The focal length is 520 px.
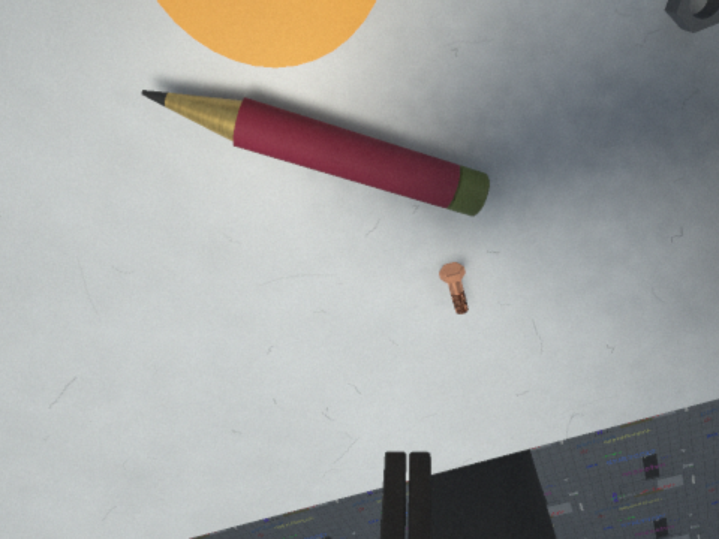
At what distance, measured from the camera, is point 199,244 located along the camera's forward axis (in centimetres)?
21.6

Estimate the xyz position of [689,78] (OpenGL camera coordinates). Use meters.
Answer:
(0.115, 0.066, -0.173)

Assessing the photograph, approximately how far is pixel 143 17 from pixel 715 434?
166.5cm

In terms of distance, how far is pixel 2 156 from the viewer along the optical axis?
0.651 feet

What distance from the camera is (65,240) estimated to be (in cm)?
21.6

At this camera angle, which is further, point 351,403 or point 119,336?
point 351,403

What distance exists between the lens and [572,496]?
1510 mm

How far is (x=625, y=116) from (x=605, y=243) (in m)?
0.053

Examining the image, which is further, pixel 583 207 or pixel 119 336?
pixel 119 336

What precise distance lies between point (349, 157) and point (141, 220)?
9.0cm

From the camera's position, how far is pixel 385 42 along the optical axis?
17.2 cm

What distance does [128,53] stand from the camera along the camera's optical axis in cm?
17.7

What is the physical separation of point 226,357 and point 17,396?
0.104 metres

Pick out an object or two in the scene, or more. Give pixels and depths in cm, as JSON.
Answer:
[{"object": "bolt", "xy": [456, 286], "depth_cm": 21.4}, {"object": "marker", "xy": [333, 150], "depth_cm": 17.6}]

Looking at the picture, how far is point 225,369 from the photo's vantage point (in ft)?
0.826

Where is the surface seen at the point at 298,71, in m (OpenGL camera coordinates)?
(-0.020, 0.067, -0.178)

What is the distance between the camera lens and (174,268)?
22.2 centimetres

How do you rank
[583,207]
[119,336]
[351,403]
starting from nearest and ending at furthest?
[583,207] < [119,336] < [351,403]
